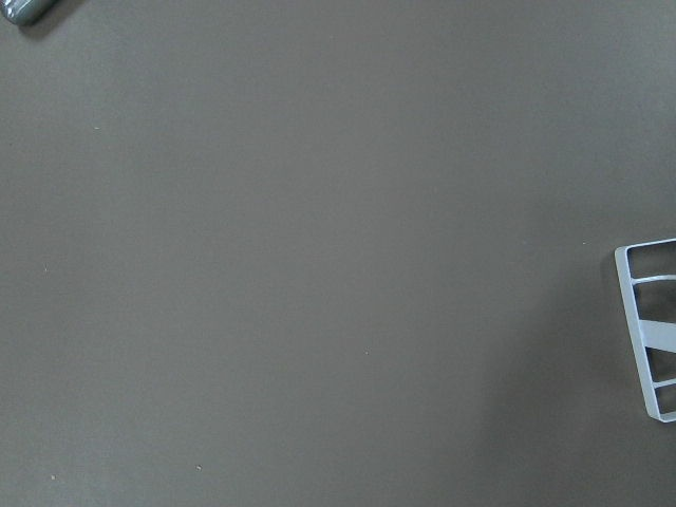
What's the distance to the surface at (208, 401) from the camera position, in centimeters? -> about 36.9 cm
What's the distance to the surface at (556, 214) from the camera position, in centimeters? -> about 38.1 cm
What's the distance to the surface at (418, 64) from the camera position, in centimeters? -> about 38.9 cm
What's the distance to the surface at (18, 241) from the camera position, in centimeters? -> about 37.8 cm
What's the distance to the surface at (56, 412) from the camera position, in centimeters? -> about 36.8 cm
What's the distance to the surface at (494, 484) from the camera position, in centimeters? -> about 36.6 cm
